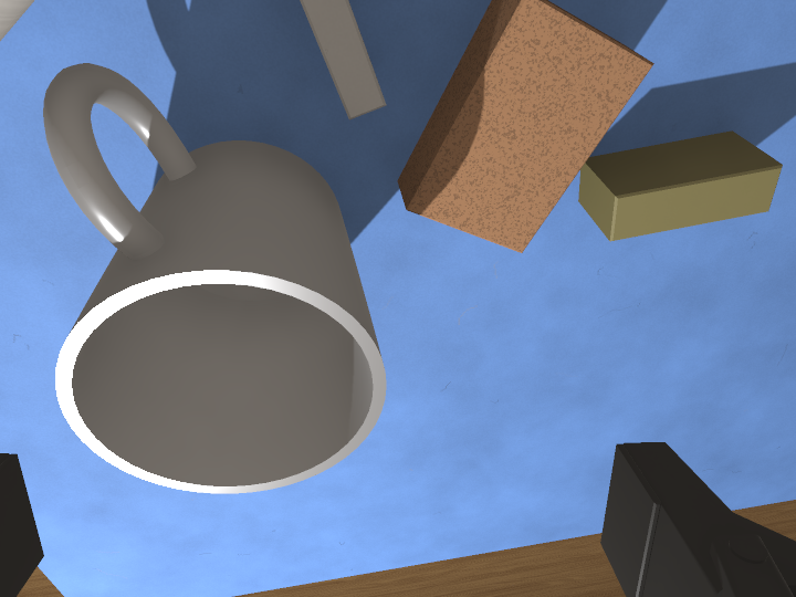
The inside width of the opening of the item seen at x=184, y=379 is 8 centimetres.
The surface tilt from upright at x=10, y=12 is 16°.
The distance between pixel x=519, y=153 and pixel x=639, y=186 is 5 centimetres.
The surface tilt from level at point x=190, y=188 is 86°.
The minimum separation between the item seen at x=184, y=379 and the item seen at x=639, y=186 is 9 centimetres.
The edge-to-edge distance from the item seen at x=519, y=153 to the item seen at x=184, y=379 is 2 centimetres.
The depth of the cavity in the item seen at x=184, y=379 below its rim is 9 centimetres.
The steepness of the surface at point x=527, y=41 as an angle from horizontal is 0°.
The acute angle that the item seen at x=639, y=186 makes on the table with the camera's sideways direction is 7°.
